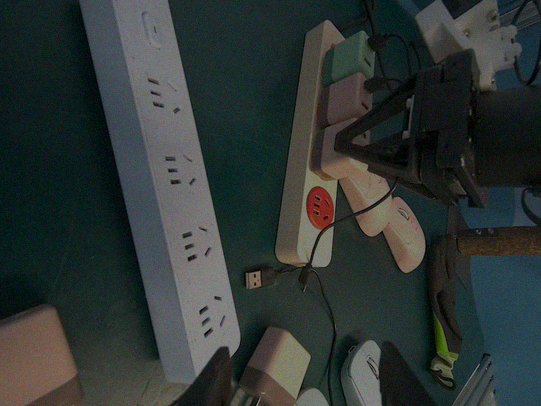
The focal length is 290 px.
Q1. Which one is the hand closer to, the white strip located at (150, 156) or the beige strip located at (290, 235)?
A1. The white strip

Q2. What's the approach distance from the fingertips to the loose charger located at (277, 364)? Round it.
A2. 0.07 m

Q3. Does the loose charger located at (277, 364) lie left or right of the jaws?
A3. Left

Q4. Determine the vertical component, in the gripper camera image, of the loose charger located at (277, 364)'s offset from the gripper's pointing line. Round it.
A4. Down 0.11 m

